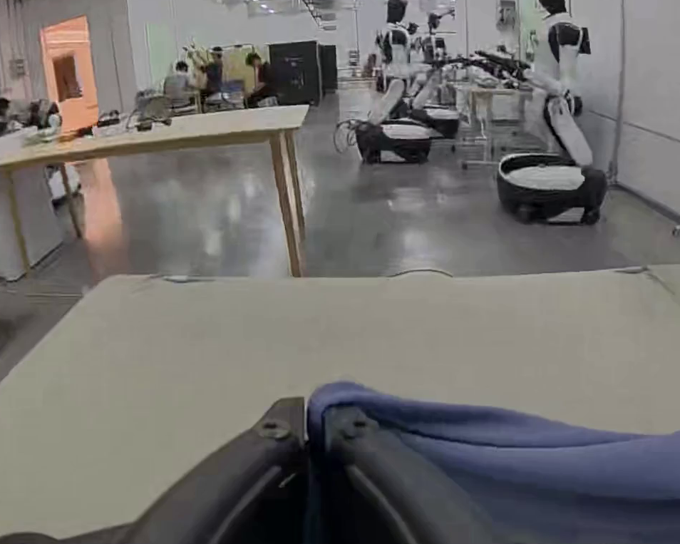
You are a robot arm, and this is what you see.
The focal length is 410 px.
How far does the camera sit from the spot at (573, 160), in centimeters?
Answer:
The depth of the spot at (573, 160) is 223.9 centimeters.
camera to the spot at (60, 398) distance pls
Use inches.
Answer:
Looking through the camera, the spot at (60, 398) is about 25.9 inches away.
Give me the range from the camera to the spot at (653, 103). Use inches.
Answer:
The spot at (653, 103) appears at a camera distance of 87.2 inches.
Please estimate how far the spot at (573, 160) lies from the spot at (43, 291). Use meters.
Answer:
The segment joining the spot at (573, 160) and the spot at (43, 291) has a length of 3.262 meters.
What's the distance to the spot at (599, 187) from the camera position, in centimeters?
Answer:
The distance between the lens and the spot at (599, 187) is 215.9 centimeters.
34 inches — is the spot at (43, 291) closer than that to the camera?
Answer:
no
